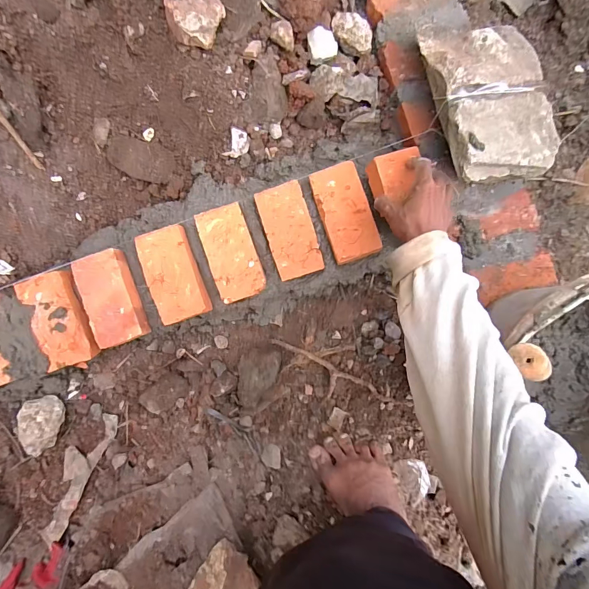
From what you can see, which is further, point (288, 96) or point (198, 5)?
point (288, 96)

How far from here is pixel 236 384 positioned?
25.22 inches

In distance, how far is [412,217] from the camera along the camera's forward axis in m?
0.486

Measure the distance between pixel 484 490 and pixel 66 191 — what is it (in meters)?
0.691

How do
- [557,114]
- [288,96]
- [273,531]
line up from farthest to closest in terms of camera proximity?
[557,114] → [288,96] → [273,531]

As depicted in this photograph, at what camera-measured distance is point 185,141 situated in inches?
23.44

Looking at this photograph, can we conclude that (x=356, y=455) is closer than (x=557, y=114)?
Yes

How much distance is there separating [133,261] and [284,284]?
10.65 inches

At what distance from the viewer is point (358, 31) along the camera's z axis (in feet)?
1.908

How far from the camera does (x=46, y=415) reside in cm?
63.0

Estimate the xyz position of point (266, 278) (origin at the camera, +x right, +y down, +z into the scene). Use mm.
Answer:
(-49, -29, 628)

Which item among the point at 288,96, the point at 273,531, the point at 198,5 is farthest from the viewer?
the point at 288,96

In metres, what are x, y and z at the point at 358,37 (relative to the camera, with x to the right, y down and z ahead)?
(0.103, -0.416, 0.582)

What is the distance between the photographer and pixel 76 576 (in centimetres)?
55.6

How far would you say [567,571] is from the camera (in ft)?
0.592

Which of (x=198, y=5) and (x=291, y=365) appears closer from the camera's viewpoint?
(x=198, y=5)

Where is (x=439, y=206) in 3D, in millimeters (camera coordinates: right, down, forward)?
(196, -119, 495)

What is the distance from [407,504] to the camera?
57.3cm

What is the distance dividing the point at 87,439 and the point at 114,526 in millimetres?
177

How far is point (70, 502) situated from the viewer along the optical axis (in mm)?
628

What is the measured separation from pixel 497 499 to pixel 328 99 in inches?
23.16

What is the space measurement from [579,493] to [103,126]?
27.17 inches

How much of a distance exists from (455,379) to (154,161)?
0.544 m
